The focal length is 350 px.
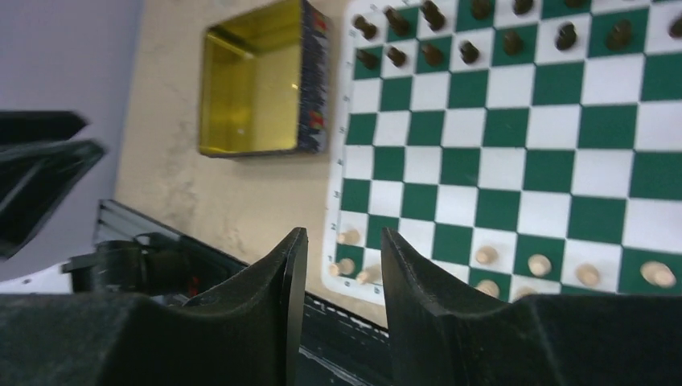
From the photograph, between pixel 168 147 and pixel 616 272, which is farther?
pixel 168 147

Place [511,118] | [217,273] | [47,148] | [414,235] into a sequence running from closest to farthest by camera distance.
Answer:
[47,148] → [511,118] → [414,235] → [217,273]

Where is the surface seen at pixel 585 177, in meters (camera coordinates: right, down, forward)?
(0.192, -0.017, 0.278)

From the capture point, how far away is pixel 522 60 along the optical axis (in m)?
0.304

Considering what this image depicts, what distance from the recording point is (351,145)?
1.289 feet

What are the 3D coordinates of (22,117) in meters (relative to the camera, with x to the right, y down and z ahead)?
(-0.213, -0.053, 0.226)

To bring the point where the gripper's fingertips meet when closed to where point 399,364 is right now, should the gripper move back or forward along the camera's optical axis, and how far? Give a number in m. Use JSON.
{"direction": "back", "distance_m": 0.052}

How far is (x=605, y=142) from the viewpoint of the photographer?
0.272 meters

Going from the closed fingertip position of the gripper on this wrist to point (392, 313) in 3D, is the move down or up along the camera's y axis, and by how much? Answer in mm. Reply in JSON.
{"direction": "down", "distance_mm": 21}

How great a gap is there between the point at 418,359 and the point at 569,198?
0.890ft

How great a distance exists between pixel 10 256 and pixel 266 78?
1.093 ft

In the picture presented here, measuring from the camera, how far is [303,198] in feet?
1.403

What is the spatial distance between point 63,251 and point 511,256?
2.501 feet

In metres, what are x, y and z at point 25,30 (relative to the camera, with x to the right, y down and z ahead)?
(-0.498, -0.260, 0.536)

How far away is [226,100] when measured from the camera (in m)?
0.487

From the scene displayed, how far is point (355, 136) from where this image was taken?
390mm

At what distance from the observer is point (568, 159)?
0.934 ft

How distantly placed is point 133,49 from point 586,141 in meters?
0.745

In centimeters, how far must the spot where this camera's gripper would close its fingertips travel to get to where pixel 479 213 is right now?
21.0

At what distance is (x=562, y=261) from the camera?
285 mm

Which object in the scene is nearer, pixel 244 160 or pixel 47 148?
pixel 47 148

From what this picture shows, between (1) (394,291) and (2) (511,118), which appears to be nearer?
(1) (394,291)

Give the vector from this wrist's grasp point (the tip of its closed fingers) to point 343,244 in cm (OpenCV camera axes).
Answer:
(-0.4, 3.7, 24.6)

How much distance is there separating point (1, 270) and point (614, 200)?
0.854 metres

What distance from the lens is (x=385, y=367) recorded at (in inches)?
14.26

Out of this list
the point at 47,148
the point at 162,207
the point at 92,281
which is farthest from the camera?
the point at 162,207

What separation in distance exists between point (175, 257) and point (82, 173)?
12.27 inches
